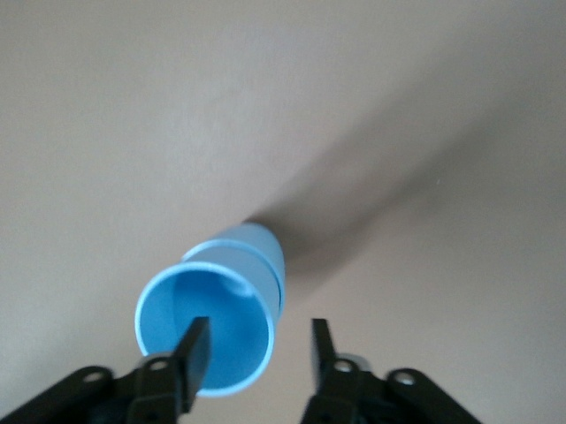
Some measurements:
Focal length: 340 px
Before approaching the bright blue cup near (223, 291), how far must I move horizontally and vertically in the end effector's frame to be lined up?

left by 0.040 metres and down by 0.020 metres

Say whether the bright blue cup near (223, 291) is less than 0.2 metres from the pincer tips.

yes

